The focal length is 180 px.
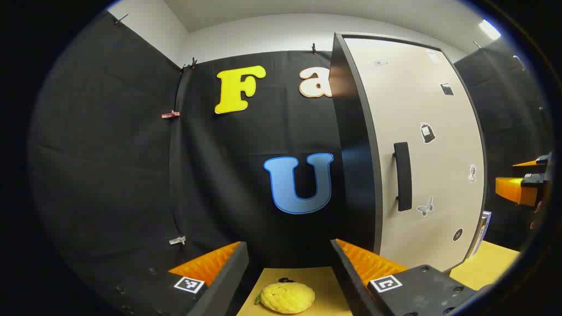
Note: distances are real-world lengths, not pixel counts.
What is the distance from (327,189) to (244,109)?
59.6cm

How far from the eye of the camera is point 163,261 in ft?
1.689

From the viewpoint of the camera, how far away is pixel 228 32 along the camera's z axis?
3.006 ft

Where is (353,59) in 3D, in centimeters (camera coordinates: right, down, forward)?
(16.5, -26.2, 32.2)

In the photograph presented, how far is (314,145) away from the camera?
0.808 m

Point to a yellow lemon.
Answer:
(287,297)

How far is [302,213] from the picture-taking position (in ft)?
2.524

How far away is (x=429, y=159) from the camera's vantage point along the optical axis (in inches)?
10.41

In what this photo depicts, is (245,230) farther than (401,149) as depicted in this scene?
Yes

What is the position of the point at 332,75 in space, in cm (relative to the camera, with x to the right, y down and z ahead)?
(18.8, -34.9, 56.3)

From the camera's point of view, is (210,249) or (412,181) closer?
(412,181)

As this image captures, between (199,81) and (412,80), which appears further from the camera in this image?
(199,81)

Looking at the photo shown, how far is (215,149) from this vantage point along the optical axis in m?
0.810

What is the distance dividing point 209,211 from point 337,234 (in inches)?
25.16

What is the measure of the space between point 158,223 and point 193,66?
1.003 m

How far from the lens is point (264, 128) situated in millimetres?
821

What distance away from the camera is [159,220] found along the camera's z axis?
23.40 inches

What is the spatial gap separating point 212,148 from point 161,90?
1.497 feet
